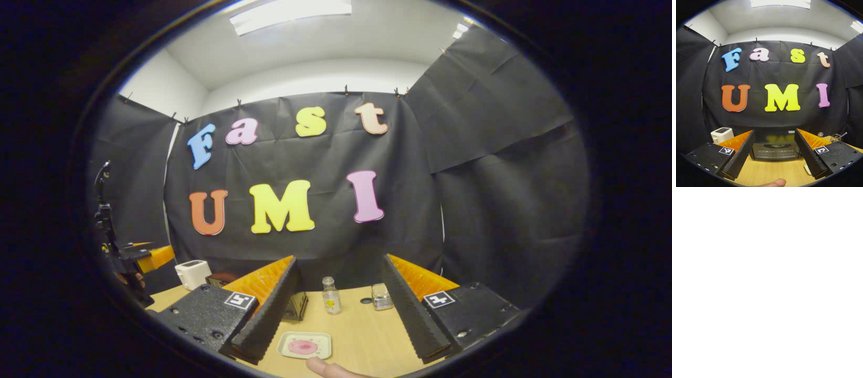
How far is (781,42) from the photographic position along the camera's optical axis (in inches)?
35.14

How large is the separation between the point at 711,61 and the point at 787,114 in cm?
108.2

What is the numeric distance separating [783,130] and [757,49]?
3.377 feet

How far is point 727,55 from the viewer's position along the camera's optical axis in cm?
82.2

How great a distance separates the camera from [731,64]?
81.5 cm

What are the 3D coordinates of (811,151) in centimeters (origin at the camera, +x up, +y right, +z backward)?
(-7.2, 4.4, -6.0)

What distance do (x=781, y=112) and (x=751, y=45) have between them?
37.29 inches

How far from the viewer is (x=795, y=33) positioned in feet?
3.465

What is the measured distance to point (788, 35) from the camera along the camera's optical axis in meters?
1.009

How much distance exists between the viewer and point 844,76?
2.393 ft

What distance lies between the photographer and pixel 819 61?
0.843 m

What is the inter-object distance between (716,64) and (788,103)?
3.098 feet

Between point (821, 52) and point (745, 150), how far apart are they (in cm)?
131.9

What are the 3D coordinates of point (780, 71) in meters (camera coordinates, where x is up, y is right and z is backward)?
(0.257, 0.110, -0.831)

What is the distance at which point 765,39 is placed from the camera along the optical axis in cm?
96.5

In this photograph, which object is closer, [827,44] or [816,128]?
[816,128]

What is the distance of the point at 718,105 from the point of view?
707 mm

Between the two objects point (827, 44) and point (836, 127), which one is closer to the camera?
point (836, 127)

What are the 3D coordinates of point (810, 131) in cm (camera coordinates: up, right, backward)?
(-43.6, 41.1, -67.7)

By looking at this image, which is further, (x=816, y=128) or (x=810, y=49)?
(x=810, y=49)

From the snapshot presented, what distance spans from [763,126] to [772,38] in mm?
1283
